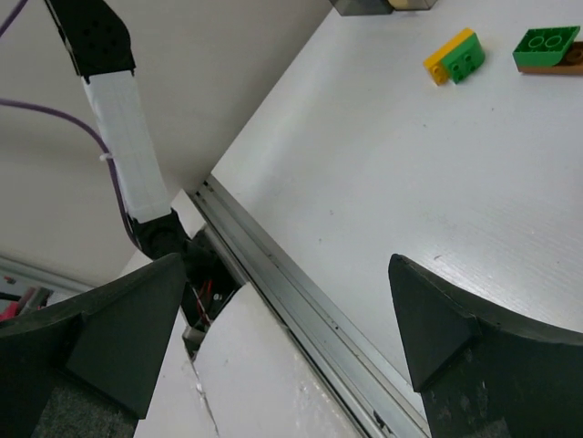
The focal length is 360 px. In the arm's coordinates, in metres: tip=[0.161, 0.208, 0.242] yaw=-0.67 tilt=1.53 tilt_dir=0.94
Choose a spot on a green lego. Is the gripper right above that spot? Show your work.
Green lego: pixel (543, 47)
Going straight down, the gripper lands at: (474, 371)
Gap right in the picture ≈ 0.157 m
Gap up in the picture ≈ 0.277 m
Picture right, in the arm's axes = (cos(yaw), sin(yaw)) = (cos(-0.67), sin(-0.67)) = (0.784, -0.621)
Picture up, in the arm's axes = (-sin(yaw), cos(yaw)) = (0.621, 0.784)
Move = gap right × picture right + gap up × picture up = 0.157 × (0.784, -0.621) + 0.277 × (0.621, 0.784) = (0.295, 0.120) m
Target = tip + move = (0.161, 0.208) + (0.295, 0.120) = (0.456, 0.328) m
Distance to move = √(0.295² + 0.120²) = 0.318 m
Lined up (within 0.02 m)? 0.318 ≥ 0.02, so no
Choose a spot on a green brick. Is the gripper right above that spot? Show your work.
Green brick: pixel (465, 59)
Going straight down, the gripper lands at: (474, 371)
Gap right in the picture ≈ 0.092 m, ignoring height (the point only appears left of the landing spot because of the viewpoint)
Gap up in the picture ≈ 0.330 m
Picture right, in the arm's axes = (cos(yaw), sin(yaw)) = (cos(-0.67), sin(-0.67)) = (0.784, -0.621)
Picture up, in the arm's axes = (-sin(yaw), cos(yaw)) = (0.621, 0.784)
Move = gap right × picture right + gap up × picture up = 0.092 × (0.784, -0.621) + 0.330 × (0.621, 0.784) = (0.277, 0.202) m
Target = tip + move = (0.161, 0.208) + (0.277, 0.202) = (0.438, 0.410) m
Distance to move = √(0.277² + 0.202²) = 0.343 m
Lined up (within 0.02 m)? 0.343 ≥ 0.02, so no
